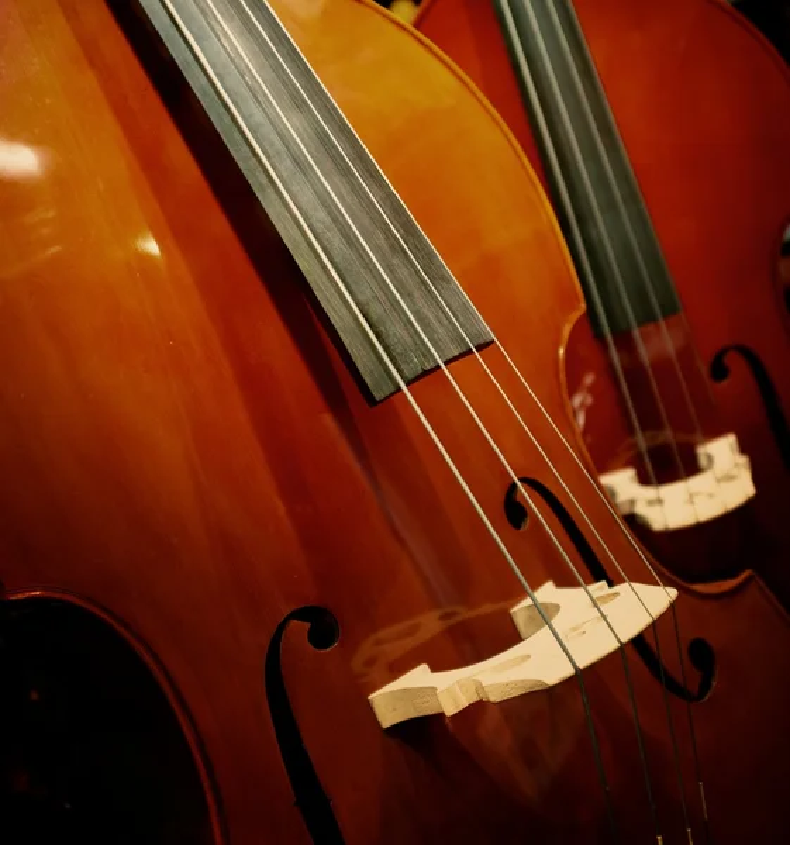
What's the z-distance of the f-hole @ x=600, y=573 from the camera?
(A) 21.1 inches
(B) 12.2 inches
B
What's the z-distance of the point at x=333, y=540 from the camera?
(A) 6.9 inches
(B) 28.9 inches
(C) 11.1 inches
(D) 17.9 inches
C
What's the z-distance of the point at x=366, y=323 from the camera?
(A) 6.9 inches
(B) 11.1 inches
B
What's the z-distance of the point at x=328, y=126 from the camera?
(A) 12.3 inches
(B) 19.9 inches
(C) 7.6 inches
A
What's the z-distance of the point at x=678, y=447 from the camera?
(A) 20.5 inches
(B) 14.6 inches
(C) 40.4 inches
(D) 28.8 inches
B
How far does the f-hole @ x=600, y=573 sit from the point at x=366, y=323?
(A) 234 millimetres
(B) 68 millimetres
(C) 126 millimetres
C
